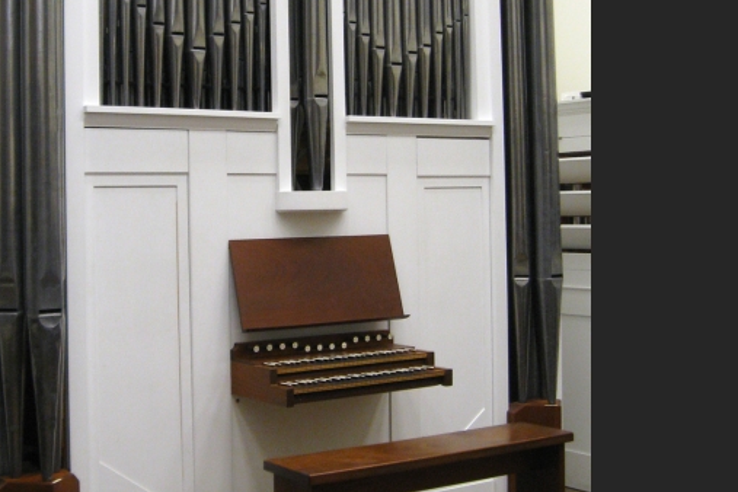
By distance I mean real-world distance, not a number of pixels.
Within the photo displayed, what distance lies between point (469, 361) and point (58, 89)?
236cm

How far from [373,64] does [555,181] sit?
1.06 meters

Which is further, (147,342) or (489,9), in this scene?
(489,9)

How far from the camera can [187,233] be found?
4463 millimetres

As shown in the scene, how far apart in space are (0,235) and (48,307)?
12.4 inches

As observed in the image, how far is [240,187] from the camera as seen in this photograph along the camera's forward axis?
4604mm

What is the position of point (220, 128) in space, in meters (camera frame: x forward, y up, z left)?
(4.52, 0.48, 0.61)

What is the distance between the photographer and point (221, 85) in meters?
4.54

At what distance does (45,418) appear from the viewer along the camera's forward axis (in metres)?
4.00

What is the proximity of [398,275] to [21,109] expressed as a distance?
1.91 meters

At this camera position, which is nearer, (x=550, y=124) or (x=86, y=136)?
(x=86, y=136)

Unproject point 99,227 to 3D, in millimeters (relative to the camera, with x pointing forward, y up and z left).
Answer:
(4221, 67, 1034)

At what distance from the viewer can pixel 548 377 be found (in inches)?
214

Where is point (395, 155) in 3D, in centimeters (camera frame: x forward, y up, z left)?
(504, 41, -12)

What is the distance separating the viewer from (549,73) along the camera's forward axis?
5.34 metres

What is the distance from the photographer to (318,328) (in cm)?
485

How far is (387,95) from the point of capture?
5.02 m

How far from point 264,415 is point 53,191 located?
138 cm

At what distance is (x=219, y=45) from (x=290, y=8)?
1.34ft

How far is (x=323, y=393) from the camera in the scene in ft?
14.5
